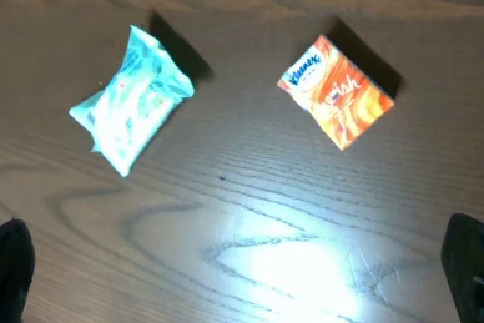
If a crop mistakenly cut the pale white-green packet at (x=122, y=114) out of the photo, which half was kept, left or right? Answer in JSON.
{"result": "right"}
From the camera's view, to sweep the pale white-green packet at (x=122, y=114) away from the gripper, do you sweep to the right? Answer in JSON.
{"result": "no"}
